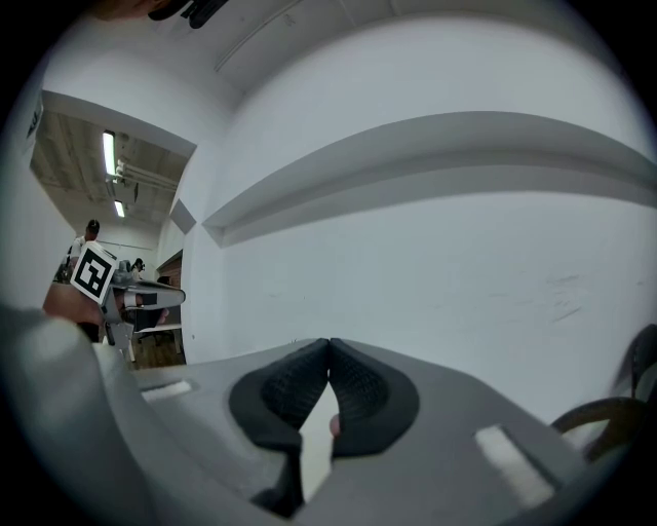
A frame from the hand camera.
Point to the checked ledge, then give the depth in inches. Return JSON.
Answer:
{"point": null, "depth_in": null}
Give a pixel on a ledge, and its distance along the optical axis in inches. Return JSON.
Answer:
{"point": [431, 155], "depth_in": 15.7}
